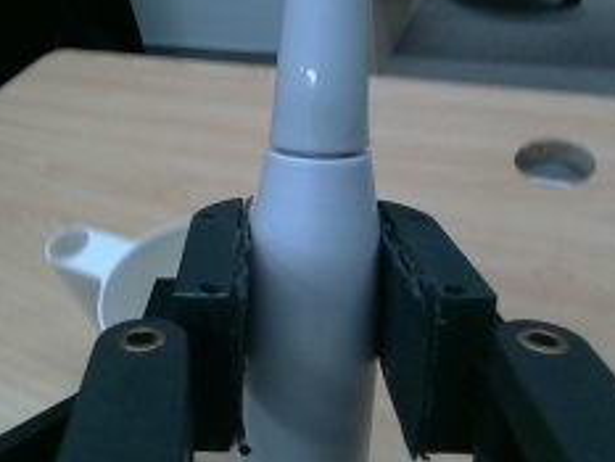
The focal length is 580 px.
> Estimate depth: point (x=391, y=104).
473 millimetres
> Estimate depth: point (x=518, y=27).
1679 millimetres
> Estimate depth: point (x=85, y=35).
1525 millimetres
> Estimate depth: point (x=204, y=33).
1631 millimetres
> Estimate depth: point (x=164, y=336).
70 millimetres
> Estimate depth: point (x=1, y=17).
1294 millimetres
